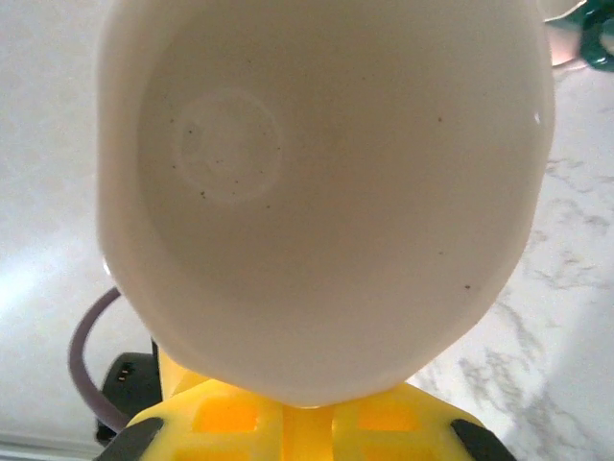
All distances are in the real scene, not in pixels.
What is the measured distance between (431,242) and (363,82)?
0.045m

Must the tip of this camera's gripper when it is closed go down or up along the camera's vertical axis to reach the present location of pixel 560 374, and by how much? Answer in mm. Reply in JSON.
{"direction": "down", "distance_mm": 90}

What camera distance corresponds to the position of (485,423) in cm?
41.2

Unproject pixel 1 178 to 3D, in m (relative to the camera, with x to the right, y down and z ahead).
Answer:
(-0.457, -0.083, 0.560)

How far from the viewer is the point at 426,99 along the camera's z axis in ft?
0.306

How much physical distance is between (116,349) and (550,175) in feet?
2.268

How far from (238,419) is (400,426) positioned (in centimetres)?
3.0

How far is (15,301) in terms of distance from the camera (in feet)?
1.999

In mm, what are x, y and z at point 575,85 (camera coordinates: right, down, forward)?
(285, -157, 397)

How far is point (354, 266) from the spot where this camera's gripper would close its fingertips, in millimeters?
30

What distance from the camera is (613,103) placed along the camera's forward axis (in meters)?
0.347

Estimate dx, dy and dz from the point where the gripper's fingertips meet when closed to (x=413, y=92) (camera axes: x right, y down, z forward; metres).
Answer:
(0.026, -0.071, 0.001)

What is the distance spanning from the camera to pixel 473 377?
45.0 cm

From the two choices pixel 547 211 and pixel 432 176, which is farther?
pixel 547 211

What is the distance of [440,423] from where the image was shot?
0.203 ft

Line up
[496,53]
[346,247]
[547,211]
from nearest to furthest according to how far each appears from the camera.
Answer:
[496,53]
[346,247]
[547,211]

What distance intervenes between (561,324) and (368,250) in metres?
0.342

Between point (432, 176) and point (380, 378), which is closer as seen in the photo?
point (380, 378)

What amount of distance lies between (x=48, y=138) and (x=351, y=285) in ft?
2.044

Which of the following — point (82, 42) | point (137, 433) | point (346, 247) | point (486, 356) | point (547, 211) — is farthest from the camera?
point (82, 42)

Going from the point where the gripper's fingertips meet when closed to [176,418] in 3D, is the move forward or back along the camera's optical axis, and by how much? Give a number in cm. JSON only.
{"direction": "back", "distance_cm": 3.0}

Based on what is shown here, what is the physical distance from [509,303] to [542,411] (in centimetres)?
11.4

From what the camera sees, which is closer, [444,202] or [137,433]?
[137,433]

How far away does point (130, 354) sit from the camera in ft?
0.829

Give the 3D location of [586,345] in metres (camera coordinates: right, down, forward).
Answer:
(0.238, 0.095, 0.318)

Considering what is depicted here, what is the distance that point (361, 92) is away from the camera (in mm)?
101

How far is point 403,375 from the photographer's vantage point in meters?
0.072
